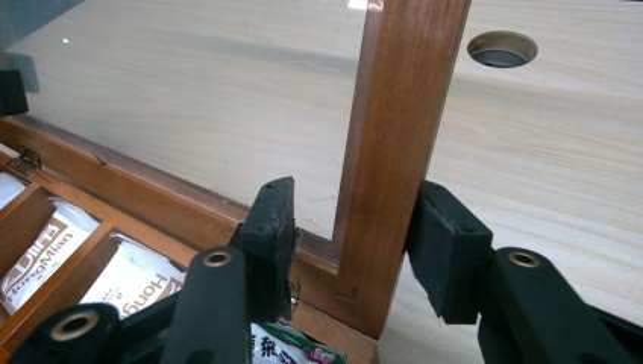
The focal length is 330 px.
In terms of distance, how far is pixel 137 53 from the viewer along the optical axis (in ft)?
1.145

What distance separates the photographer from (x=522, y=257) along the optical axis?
6.6cm

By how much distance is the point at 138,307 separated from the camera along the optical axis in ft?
0.448

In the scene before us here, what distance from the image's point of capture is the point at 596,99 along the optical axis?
0.699ft

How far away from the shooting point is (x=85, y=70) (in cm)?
34.7

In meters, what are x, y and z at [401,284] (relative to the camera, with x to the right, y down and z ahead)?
(0.040, 0.052, 0.166)

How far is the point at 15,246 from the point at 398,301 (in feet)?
0.649

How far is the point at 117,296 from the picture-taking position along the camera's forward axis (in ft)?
0.455

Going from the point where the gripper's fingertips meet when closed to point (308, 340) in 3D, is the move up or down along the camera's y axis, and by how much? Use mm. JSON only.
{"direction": "down", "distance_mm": 48}

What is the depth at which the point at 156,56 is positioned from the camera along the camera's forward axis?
33.8cm

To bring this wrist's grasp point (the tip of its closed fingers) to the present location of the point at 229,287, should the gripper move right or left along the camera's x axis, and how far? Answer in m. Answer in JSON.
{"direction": "left", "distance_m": 0.026}

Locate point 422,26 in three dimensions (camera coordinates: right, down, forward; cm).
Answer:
(2.1, -3.2, 6.7)

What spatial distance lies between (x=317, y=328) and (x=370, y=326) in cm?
2.5

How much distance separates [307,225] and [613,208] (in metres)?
0.162

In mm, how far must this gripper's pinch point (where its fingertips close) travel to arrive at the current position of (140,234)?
96

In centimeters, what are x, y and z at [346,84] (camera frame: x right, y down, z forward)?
(2.0, -7.8, 26.2)

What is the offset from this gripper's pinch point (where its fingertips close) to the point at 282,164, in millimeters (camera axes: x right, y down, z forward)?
(-35, -18, 112)

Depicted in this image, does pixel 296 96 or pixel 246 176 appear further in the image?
pixel 296 96

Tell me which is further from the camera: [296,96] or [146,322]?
[296,96]

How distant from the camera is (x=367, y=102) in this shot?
0.077 meters

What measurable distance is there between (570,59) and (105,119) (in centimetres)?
37.7

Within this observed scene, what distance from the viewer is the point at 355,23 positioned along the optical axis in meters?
0.313

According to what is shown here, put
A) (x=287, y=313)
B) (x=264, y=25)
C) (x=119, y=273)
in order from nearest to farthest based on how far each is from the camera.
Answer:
(x=287, y=313)
(x=119, y=273)
(x=264, y=25)

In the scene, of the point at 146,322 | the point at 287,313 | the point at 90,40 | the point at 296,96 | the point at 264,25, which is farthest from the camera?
the point at 90,40

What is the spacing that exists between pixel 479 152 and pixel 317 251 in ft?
0.498

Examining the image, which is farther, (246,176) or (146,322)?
(246,176)
